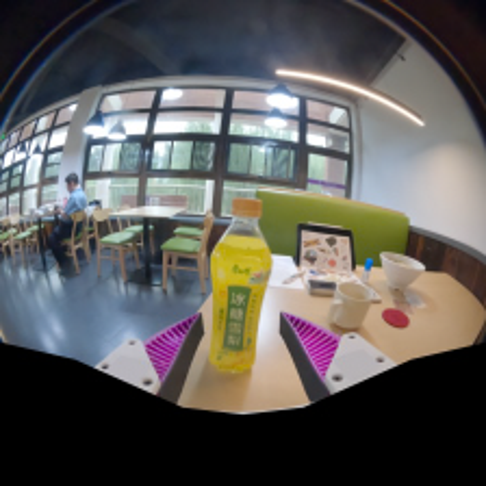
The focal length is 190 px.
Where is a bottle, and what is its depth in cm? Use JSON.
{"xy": [241, 259], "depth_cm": 18.2}
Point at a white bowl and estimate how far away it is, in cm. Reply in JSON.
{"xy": [400, 270], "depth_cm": 43.6}
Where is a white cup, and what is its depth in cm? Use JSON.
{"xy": [350, 307], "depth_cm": 30.1}
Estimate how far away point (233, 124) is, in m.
2.817
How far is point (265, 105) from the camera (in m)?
2.686
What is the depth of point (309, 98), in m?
2.579
